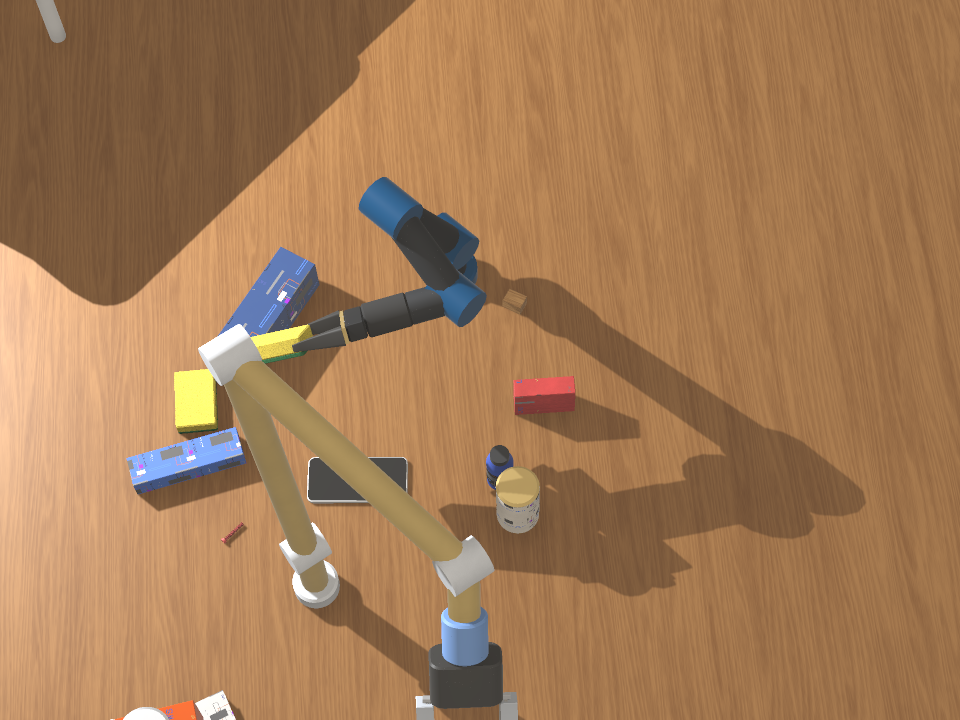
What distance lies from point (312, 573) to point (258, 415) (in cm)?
47.8

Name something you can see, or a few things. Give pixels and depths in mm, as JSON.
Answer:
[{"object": "block", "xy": [514, 301], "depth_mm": 3094}, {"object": "bottle", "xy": [497, 463], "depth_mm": 2898}]

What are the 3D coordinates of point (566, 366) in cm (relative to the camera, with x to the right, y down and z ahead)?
(13.9, 1.0, 307.3)

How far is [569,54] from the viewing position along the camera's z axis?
3328 mm

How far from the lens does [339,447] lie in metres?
2.305

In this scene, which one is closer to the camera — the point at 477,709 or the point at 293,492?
the point at 293,492

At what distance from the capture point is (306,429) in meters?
2.298

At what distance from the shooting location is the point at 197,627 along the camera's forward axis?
2.898 m

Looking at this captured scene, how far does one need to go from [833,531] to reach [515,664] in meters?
0.535

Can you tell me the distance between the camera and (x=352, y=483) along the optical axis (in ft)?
7.600

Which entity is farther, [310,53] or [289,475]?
[310,53]

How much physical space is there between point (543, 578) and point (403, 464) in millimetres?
287

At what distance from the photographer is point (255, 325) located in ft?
9.949

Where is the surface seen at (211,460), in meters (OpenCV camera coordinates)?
(-0.419, 0.157, 2.974)

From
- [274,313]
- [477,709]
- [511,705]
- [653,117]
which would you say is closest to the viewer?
[511,705]

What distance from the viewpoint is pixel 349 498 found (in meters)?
2.974

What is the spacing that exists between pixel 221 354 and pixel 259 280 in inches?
31.79

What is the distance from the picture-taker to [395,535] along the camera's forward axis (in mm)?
2955
